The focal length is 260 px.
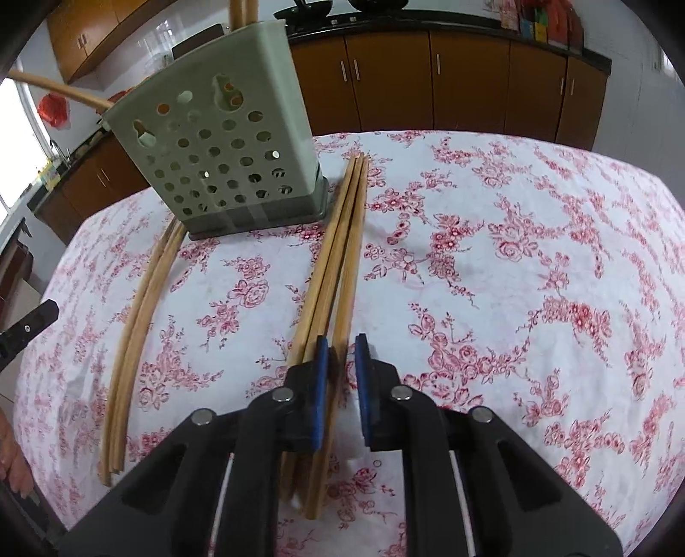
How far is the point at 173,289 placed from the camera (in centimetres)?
17.9

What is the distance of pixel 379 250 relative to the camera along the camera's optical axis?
0.542ft

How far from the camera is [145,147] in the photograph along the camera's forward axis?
0.126 m

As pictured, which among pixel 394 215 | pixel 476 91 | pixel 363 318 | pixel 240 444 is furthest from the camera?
pixel 476 91

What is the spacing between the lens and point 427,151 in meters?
0.226

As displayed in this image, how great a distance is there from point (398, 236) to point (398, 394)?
0.373 ft

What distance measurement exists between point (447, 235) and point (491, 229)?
0.115 ft

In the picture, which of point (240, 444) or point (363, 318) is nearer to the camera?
point (240, 444)

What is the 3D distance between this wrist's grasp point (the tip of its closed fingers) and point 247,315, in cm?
6.5

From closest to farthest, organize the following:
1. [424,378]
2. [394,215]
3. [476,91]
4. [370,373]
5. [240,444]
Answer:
1. [240,444]
2. [370,373]
3. [424,378]
4. [394,215]
5. [476,91]

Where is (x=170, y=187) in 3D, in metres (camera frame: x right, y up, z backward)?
(-0.131, 0.071, -0.161)

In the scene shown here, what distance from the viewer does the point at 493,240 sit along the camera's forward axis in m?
0.155

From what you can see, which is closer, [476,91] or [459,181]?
[459,181]

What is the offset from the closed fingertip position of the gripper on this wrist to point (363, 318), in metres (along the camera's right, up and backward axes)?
(0.011, 0.016, -0.010)

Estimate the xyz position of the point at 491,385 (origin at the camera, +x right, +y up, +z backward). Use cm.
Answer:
(7.3, -5.1, -10.6)

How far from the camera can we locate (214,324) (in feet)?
0.503

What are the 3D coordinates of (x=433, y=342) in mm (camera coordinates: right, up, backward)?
(47, -32, -125)

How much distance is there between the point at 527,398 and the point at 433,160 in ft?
0.678

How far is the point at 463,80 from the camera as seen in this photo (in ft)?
2.890

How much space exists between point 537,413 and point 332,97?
134.2 cm

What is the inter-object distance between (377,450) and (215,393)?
101mm

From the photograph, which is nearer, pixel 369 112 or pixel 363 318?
pixel 363 318

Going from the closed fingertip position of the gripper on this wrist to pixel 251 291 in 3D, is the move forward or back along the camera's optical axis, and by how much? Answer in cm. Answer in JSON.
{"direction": "forward", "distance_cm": 3.3}

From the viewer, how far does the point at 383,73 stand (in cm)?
91.8

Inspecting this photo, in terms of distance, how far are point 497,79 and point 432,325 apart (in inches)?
55.34

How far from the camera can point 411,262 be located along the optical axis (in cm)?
15.6

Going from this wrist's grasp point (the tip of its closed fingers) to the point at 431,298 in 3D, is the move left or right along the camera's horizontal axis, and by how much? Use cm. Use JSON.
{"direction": "right", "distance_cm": 4.9}
